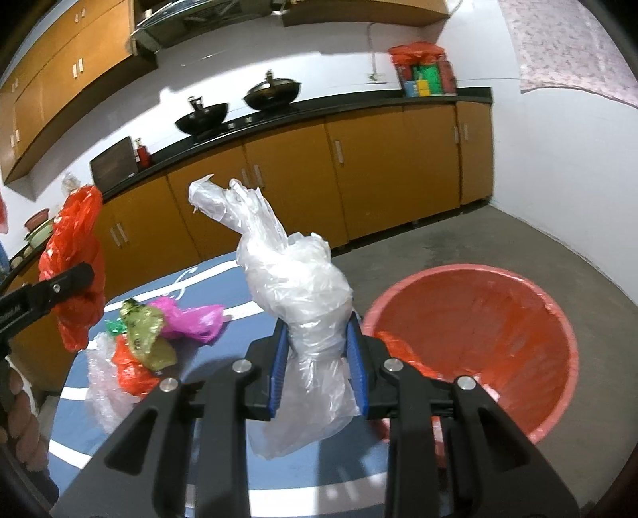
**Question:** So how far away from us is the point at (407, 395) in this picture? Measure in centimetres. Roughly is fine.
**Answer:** Depth: 6 centimetres.

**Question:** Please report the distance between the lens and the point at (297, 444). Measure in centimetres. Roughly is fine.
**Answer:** Depth: 10 centimetres.

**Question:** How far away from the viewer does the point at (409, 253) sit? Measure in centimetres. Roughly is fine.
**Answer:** The depth is 121 centimetres.

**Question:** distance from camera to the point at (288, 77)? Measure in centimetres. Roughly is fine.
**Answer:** I'd estimate 126 centimetres.

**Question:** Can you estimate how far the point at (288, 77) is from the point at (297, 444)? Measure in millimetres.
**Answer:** Roughly 1732 millimetres in a straight line.

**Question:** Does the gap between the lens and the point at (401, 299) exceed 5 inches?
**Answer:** yes

